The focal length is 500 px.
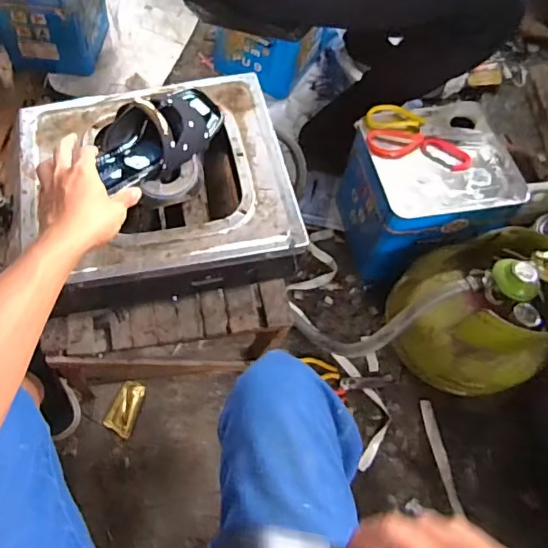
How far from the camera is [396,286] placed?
1.016m

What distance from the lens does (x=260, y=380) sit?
1.764 feet

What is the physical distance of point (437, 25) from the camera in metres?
0.979

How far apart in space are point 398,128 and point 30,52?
939mm

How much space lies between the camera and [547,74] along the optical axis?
1388mm

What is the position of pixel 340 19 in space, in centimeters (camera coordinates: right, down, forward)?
(12.4, -51.0, 99.0)

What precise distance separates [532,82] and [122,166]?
1.231 metres

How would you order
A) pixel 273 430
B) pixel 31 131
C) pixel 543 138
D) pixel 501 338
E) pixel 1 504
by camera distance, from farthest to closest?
pixel 543 138 > pixel 501 338 > pixel 31 131 > pixel 273 430 > pixel 1 504

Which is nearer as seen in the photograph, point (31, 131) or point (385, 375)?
point (31, 131)

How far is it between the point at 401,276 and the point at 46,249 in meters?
0.741

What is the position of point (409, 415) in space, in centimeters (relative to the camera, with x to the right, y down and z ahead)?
(24.0, 25.7, 104.0)

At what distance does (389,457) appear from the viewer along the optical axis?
1003 mm

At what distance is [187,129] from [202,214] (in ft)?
0.392

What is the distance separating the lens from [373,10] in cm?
97.2

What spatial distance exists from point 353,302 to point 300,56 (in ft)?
2.018

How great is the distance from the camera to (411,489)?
3.275 ft

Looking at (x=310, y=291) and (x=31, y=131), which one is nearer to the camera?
(x=31, y=131)

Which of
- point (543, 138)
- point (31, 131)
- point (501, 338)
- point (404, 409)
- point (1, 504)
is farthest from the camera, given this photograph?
point (543, 138)

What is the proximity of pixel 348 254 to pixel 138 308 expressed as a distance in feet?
2.112

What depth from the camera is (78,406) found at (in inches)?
35.77

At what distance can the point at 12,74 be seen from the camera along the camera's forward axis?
4.013 ft

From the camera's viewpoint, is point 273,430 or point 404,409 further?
point 404,409

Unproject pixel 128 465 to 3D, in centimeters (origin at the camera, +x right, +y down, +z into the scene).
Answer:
(-27.0, 34.2, 90.9)
